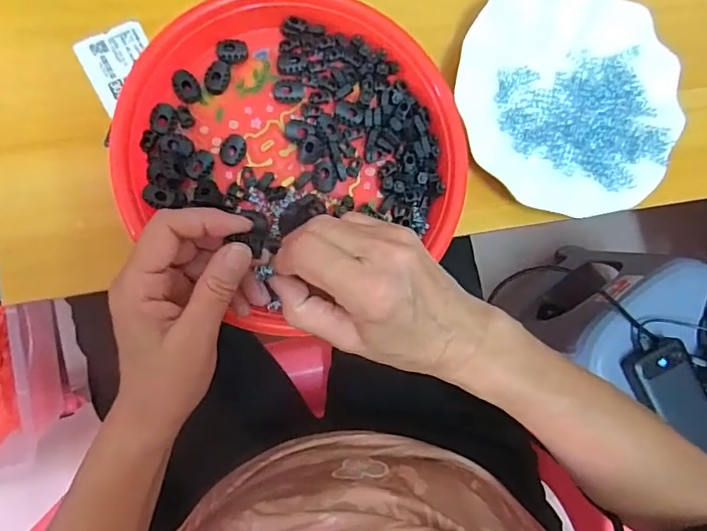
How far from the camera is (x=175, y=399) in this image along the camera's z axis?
0.270m

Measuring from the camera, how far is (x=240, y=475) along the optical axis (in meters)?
0.393

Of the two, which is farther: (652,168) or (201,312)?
(652,168)

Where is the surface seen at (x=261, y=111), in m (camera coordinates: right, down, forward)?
(-0.068, -0.112, 0.384)

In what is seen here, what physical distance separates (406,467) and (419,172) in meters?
0.216

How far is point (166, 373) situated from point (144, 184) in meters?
0.149

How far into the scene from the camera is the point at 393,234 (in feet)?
0.903

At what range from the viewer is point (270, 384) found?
532 mm

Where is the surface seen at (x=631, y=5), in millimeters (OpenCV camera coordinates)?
(221, -206, 420)

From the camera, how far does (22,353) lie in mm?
476

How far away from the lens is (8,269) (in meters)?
0.347

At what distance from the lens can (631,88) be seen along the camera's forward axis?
0.419 metres

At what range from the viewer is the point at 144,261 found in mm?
265

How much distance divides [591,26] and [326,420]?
0.433 m

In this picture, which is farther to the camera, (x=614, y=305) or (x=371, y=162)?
(x=614, y=305)

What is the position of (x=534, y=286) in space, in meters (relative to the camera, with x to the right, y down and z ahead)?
(0.300, 0.037, 0.855)

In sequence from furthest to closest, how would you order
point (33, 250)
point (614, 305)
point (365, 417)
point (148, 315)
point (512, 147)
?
point (614, 305) > point (365, 417) > point (512, 147) > point (33, 250) > point (148, 315)

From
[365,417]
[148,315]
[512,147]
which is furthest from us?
[365,417]

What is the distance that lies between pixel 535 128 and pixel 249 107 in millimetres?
223

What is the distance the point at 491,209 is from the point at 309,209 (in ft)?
0.520

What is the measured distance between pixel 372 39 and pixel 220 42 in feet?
0.366

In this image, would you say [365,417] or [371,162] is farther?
[365,417]

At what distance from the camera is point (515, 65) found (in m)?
0.418
